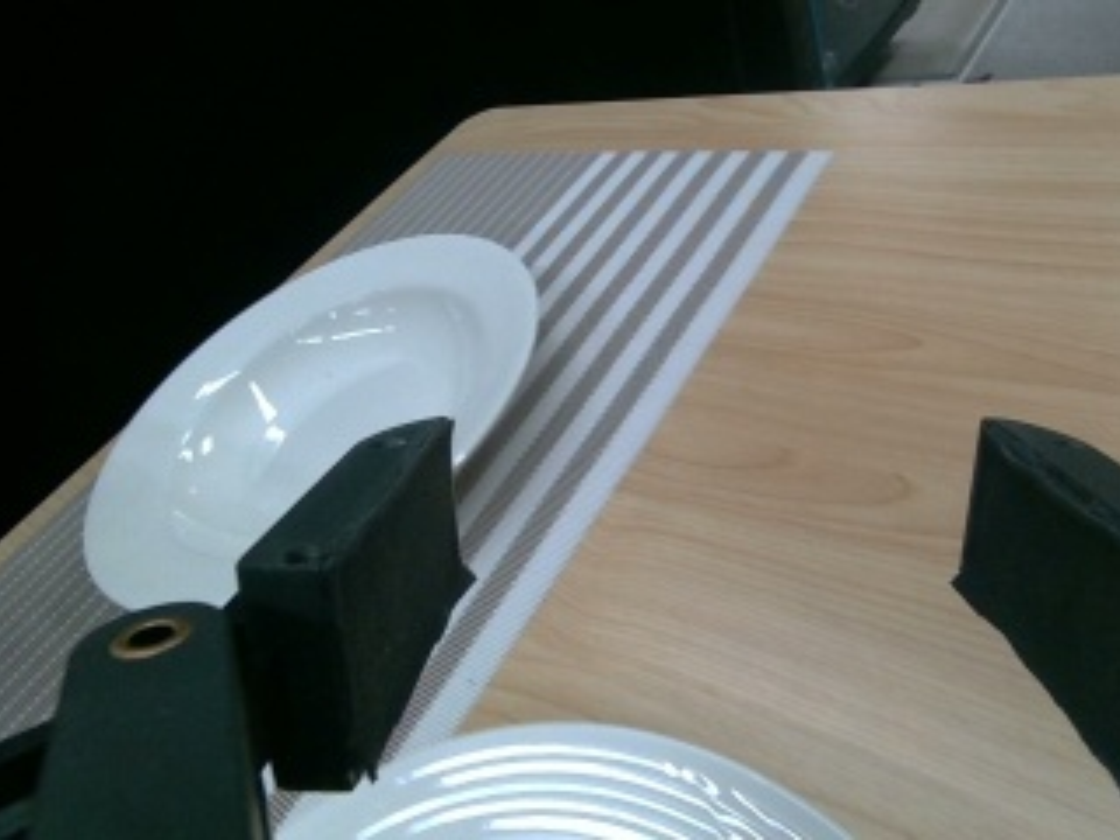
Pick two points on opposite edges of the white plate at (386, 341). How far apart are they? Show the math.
Physical size ≈ 20.8 cm
Edge pixels: (84, 542), (531, 280)
Size in pixels = sqrt((531 - 84)^2 + (542 - 280)^2) = 518 px
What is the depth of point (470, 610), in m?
0.262
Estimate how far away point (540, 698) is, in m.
0.231
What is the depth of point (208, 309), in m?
0.996
